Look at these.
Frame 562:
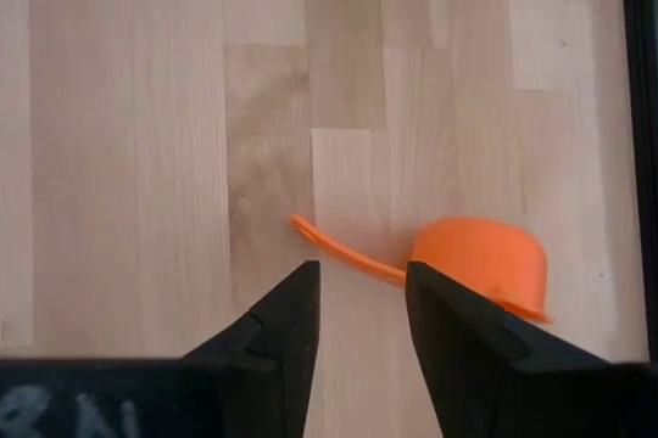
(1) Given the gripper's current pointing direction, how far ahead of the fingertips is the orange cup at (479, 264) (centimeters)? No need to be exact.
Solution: 7 centimetres
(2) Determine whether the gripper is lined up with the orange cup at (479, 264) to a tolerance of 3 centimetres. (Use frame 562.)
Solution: no
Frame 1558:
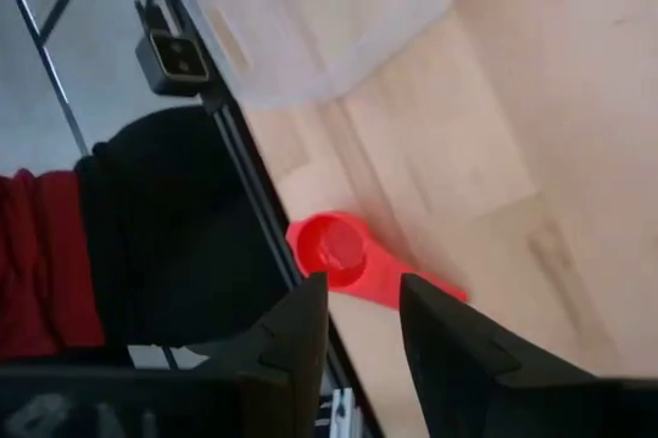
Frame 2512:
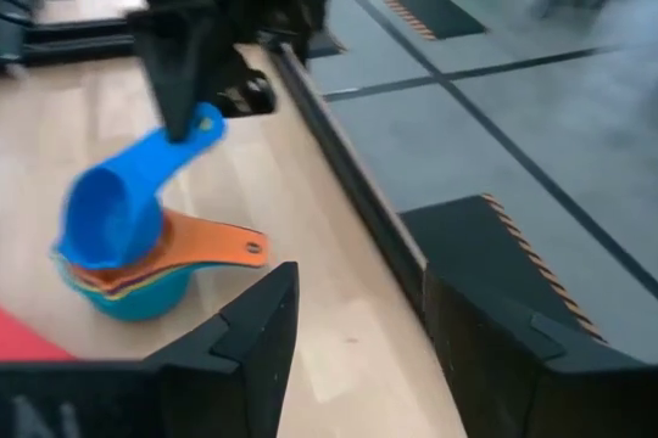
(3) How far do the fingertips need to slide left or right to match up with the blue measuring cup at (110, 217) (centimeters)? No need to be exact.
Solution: left 15 centimetres
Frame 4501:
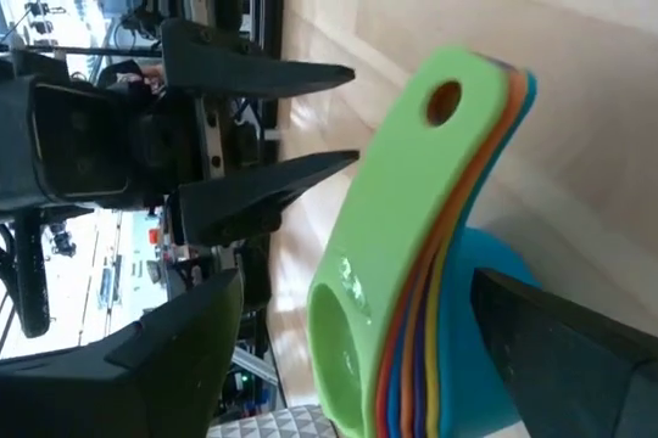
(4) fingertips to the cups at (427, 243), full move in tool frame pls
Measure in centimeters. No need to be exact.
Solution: right 1 centimetre, up 2 centimetres, back 2 centimetres
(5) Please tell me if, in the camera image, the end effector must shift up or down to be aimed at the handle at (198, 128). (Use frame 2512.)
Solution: up
